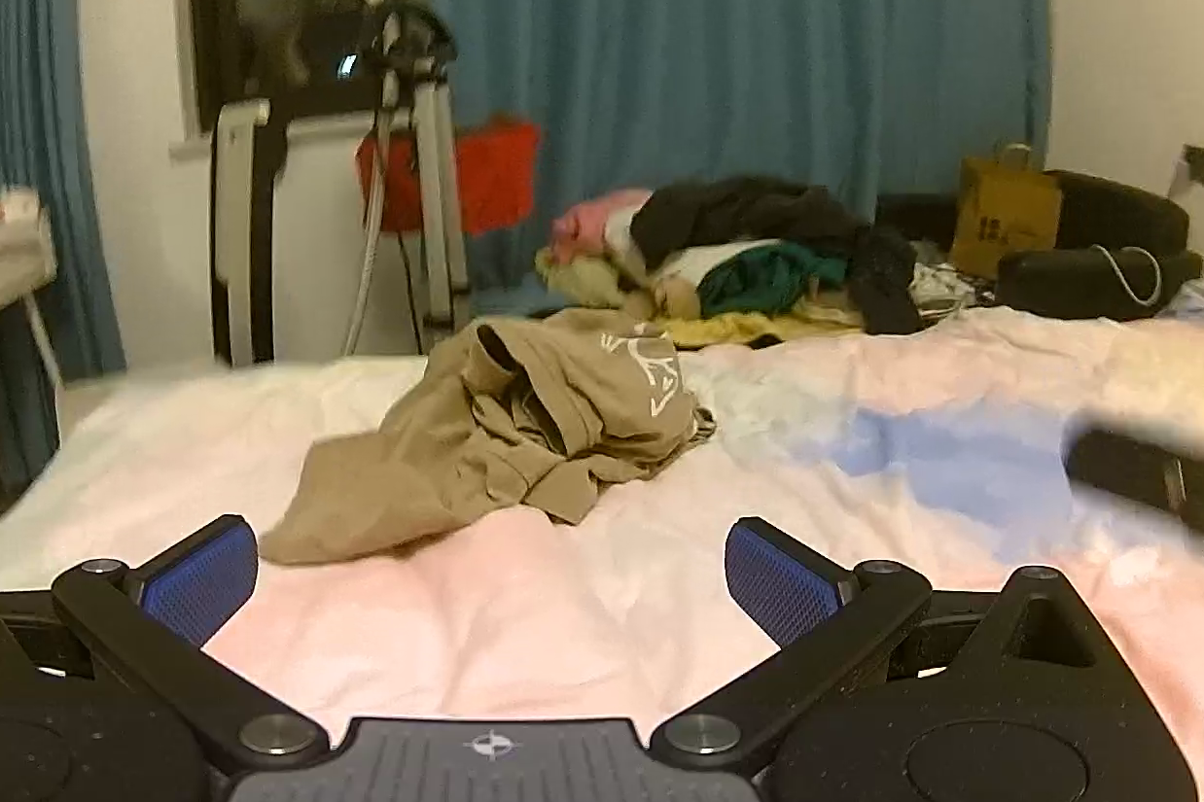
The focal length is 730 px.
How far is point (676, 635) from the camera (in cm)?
37.3
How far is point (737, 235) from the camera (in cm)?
129.8
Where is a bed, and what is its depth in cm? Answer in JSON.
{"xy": [486, 625], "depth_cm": 38.0}
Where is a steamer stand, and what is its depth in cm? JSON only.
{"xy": [423, 178], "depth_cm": 113.8}
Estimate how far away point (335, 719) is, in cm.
32.5
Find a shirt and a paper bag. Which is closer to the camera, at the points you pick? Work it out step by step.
Shirt: at (514, 438), depth ≈ 51.0 cm
Paper bag: at (1008, 215), depth ≈ 142.5 cm
Depths: 51.0 < 142.5
Closer to the camera: shirt
